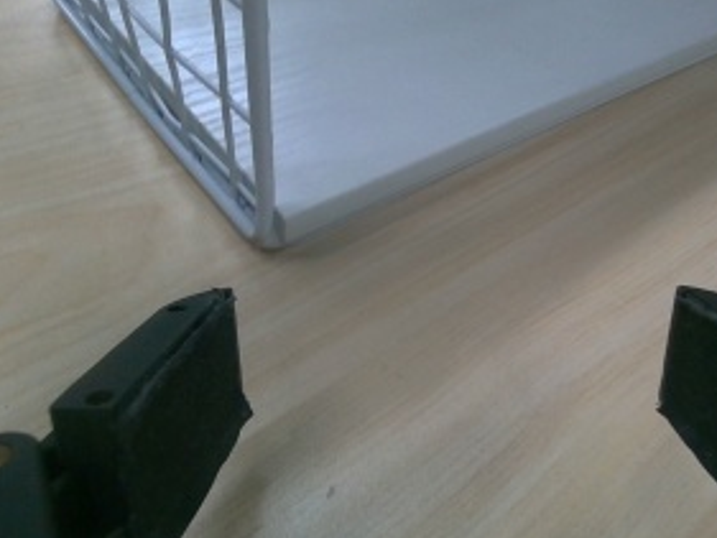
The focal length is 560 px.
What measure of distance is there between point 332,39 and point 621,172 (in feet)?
0.379

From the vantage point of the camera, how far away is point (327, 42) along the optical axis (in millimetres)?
204

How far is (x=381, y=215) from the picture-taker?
0.168 meters

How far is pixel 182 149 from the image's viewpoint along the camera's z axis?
17.1 cm

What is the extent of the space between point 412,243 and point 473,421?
0.185ft

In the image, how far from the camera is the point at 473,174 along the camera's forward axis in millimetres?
185

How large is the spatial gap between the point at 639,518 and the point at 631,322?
5.5 centimetres

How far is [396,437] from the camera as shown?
123 mm

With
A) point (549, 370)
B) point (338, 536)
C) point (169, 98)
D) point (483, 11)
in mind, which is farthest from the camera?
point (483, 11)

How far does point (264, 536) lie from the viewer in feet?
0.353

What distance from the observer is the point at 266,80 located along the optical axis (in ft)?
0.371

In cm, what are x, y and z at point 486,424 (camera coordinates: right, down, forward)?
(3.0, 3.6, 12.7)

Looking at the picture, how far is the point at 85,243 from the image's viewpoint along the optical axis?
0.493 ft

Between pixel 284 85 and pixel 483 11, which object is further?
pixel 483 11

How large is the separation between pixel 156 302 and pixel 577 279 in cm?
11.6

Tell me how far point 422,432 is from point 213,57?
5.89 inches

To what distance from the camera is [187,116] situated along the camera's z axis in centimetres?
16.3

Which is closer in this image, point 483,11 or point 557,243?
point 557,243

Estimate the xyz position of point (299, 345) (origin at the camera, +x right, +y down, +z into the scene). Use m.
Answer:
(-0.014, 0.019, 0.136)

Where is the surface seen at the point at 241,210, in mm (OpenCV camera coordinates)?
(-31, -16, 154)

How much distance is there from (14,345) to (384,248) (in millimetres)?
93

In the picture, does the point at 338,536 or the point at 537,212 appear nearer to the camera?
the point at 338,536

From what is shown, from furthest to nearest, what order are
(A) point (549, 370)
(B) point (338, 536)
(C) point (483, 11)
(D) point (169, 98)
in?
(C) point (483, 11) → (D) point (169, 98) → (A) point (549, 370) → (B) point (338, 536)
